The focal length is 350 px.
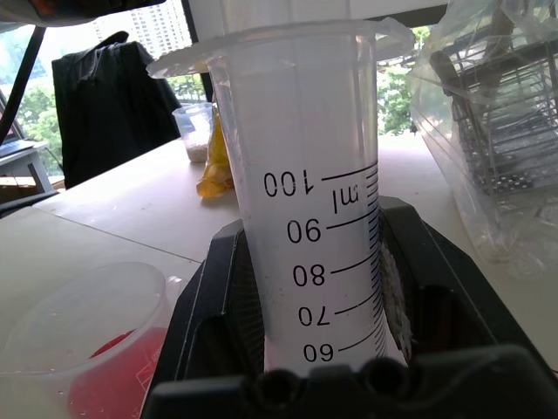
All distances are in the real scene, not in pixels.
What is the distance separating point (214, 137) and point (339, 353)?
460 millimetres

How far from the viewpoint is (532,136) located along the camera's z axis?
10.08 inches

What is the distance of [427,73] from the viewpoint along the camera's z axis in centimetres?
29.9

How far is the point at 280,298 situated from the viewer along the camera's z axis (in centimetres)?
8.1

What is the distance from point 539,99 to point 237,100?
26.6 cm

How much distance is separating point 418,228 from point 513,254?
0.869 ft

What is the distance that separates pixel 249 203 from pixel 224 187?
0.424m

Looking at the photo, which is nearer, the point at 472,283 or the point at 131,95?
the point at 472,283

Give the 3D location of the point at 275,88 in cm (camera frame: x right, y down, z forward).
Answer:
(0.0, -2.3, 6.5)

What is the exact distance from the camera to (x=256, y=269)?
0.269ft

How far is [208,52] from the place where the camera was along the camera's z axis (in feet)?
0.219

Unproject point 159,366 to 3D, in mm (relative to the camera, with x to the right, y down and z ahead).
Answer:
(-21, 28, 61)

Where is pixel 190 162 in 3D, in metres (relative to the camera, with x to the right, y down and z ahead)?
(-0.151, -0.081, 0.613)

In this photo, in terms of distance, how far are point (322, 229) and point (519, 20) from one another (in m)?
0.277

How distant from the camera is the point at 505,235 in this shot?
0.292 m

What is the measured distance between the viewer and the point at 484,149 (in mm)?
275

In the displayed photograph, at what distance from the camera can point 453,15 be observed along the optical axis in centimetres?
27.7

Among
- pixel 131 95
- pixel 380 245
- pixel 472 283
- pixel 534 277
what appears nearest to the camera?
pixel 472 283

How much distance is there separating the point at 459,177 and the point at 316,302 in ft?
0.892

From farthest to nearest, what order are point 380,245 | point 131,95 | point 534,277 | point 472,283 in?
point 131,95, point 534,277, point 380,245, point 472,283

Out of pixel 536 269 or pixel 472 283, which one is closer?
pixel 472 283

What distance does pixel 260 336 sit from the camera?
0.080 metres

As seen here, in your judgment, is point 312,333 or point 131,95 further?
point 131,95
